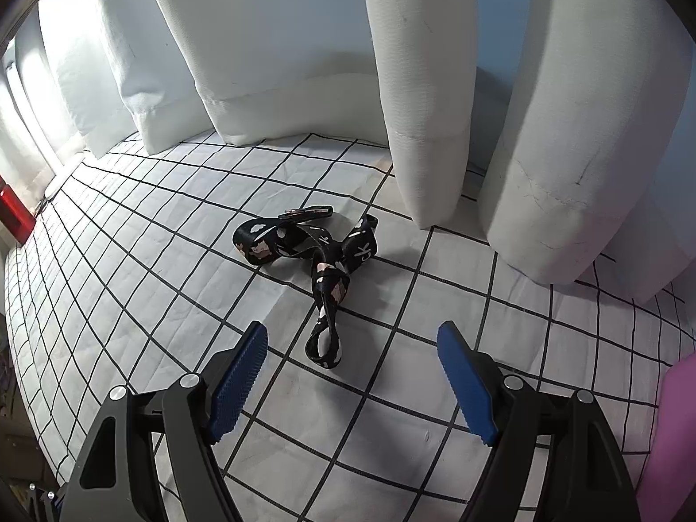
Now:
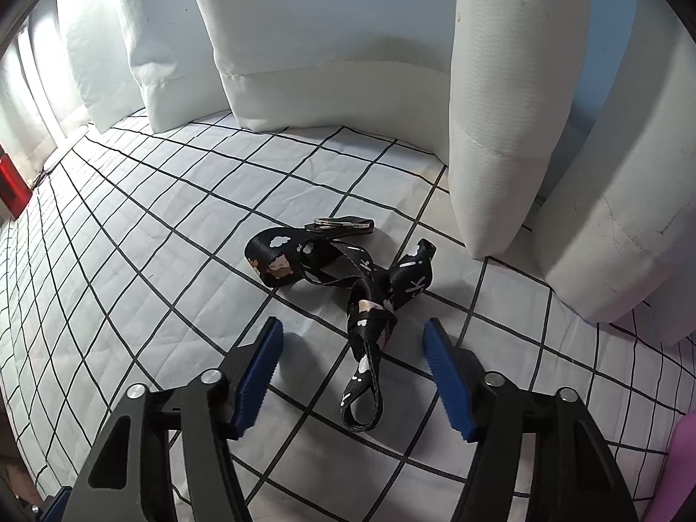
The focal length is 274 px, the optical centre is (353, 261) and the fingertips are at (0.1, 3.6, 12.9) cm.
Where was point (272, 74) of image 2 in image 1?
[246, 97]
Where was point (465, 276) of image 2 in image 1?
[412, 243]
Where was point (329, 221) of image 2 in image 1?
[297, 210]
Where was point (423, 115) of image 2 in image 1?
[374, 116]
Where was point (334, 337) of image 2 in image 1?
[304, 298]
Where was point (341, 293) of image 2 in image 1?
[307, 263]
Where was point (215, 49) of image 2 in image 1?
[196, 80]
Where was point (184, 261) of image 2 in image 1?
[186, 255]
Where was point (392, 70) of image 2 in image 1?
[344, 81]
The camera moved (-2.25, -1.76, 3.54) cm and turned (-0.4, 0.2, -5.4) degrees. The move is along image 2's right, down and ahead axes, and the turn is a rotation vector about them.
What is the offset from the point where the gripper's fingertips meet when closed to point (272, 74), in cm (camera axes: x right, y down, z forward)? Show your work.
Same point in image 1: (246, 97)
Lens distortion: too large to triangulate
Estimated depth ≈ 15.9 cm
Right of the camera ≈ -5.9 cm
Down from the camera ≈ -13.6 cm
Offset = (right, down, depth) - fingertips = (-5.9, -13.6, 15.9) - (0.1, 3.6, 12.9) = (-6.0, -17.2, 3.0) cm
Between the fingers? no
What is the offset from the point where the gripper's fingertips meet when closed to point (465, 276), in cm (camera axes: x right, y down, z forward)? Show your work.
Same point in image 1: (412, 243)
Lens distortion: too large to triangulate
Estimated depth ≈ 14.1 cm
Right of the camera ≈ 6.2 cm
Down from the camera ≈ 0.9 cm
Offset = (right, down, depth) - fingertips = (6.2, 0.9, 14.1) - (0.1, 3.6, 12.9) = (6.1, -2.7, 1.2) cm
Between the fingers? no
